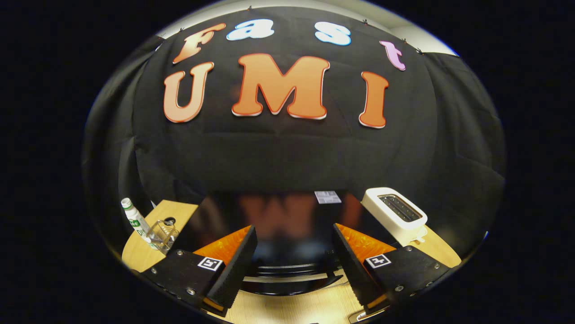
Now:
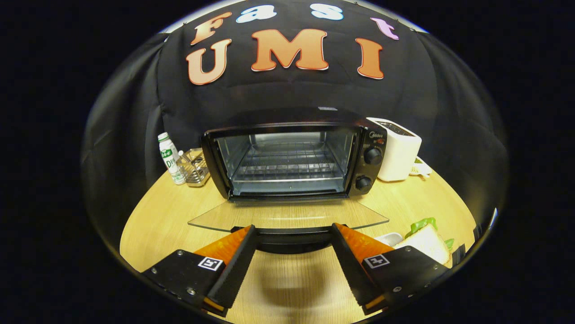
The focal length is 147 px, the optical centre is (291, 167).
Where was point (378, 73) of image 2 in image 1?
[381, 120]
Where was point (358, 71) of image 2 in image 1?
[359, 120]
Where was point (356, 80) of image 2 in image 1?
[356, 131]
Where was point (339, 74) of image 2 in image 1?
[337, 123]
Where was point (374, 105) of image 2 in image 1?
[372, 161]
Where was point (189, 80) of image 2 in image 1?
[163, 113]
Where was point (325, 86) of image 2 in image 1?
[319, 140]
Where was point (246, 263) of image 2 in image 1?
on the gripper
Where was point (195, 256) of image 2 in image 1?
on the gripper
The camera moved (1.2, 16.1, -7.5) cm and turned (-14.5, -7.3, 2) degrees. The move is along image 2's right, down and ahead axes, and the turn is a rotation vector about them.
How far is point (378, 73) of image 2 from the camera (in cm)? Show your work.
Match in image 1: (381, 120)
Lens distortion: too large to triangulate
Depth ≈ 46.5 cm
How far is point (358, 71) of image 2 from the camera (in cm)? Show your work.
Match in image 1: (359, 120)
Lens distortion: too large to triangulate
Depth ≈ 47.5 cm
